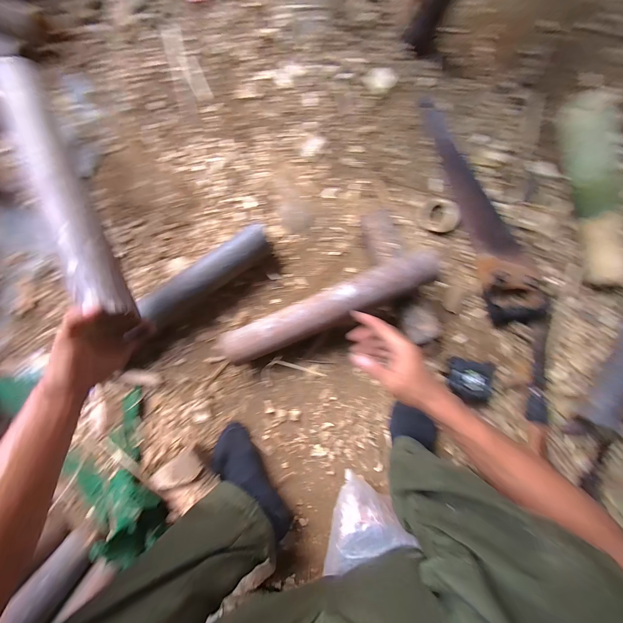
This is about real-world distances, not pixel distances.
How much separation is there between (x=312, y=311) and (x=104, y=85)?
0.622 metres

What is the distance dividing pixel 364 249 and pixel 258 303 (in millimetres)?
248

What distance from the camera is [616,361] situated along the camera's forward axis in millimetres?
563

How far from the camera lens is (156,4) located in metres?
0.533

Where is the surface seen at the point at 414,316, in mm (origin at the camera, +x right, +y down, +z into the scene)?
(199, 10, 518)

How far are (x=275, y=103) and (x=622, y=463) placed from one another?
1.073 meters

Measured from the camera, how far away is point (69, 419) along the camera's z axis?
0.327 m

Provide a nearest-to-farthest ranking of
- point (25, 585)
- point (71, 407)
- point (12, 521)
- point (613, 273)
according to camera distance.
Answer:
point (12, 521)
point (71, 407)
point (25, 585)
point (613, 273)

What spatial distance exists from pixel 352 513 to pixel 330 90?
32.90 inches

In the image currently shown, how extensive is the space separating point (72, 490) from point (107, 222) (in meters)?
0.566

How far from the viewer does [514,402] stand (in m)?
0.582

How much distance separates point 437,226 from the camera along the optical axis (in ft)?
1.865

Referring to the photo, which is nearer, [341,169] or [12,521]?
[12,521]

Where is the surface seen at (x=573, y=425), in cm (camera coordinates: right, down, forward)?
(55.8, 24.2, 57.0)

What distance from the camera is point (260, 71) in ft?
1.843

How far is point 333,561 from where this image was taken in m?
0.488

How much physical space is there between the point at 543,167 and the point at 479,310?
0.335 meters

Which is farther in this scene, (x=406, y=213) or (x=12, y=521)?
(x=406, y=213)

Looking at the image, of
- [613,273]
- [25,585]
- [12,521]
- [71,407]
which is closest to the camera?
[12,521]

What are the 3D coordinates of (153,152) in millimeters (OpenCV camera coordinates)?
(-316, -319, 537)

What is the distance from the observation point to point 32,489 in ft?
0.914

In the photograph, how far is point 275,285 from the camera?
1.861ft
